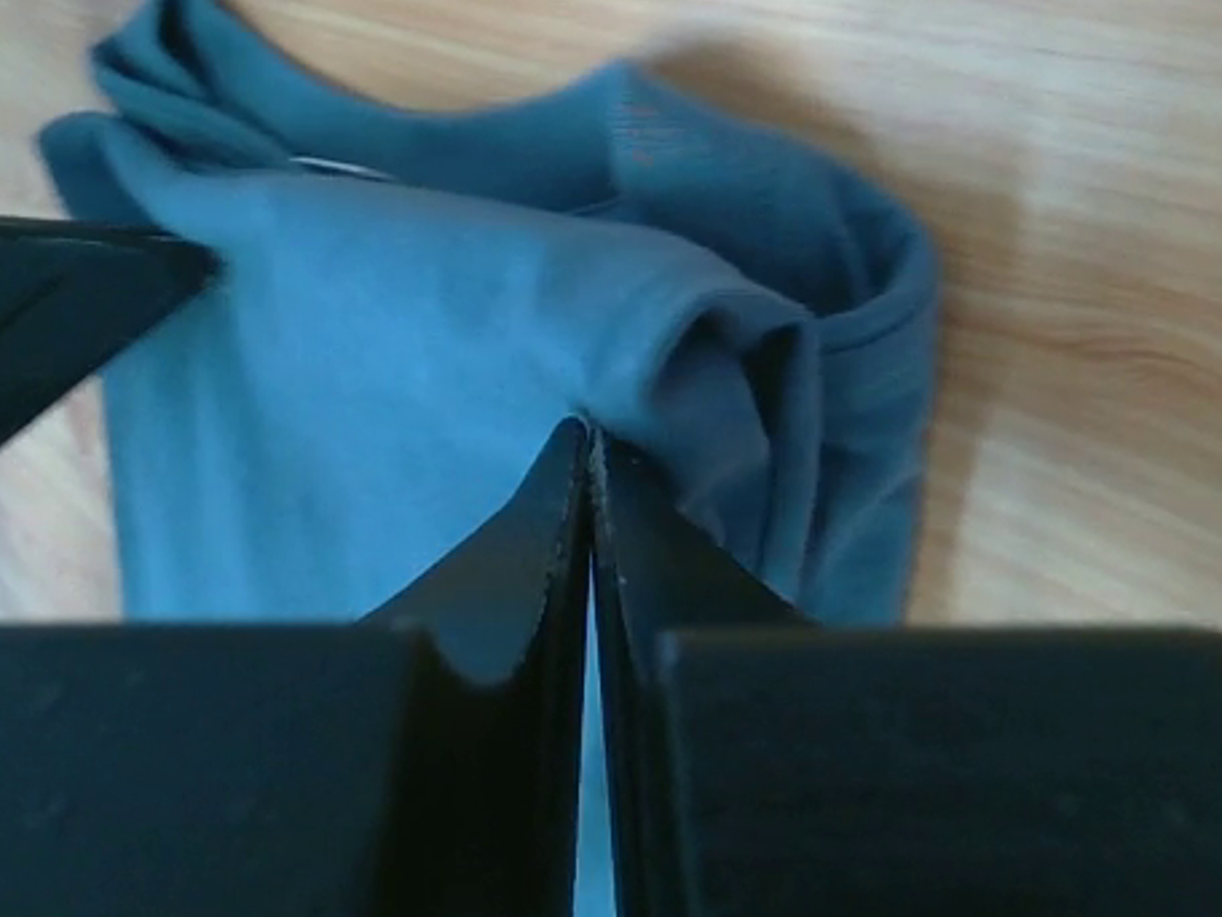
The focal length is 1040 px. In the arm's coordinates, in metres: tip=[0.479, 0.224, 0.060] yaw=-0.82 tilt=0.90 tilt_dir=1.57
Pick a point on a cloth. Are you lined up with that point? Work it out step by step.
Cloth: pixel (631, 258)
Going straight down, the gripper lands at: (736, 381)
Error right in the picture ≈ 0.003 m
Error up in the picture ≈ 0.028 m
Picture right, in the arm's axes = (cos(yaw), sin(yaw)) = (cos(-0.82), sin(-0.82)) = (0.682, -0.731)
Picture up, in the arm's axes = (-sin(yaw), cos(yaw)) = (0.731, 0.682)
Move = error right × picture right + error up × picture up = 0.003 × (0.682, -0.731) + 0.028 × (0.731, 0.682) = (0.023, 0.017) m
Goal = tip + move = (0.479, 0.224) + (0.023, 0.017) = (0.502, 0.241) m
Distance to move = √(0.023² + 0.017²) = 0.029 m
Lined up (within 0.02 m)? 0.029 ≥ 0.02, so no
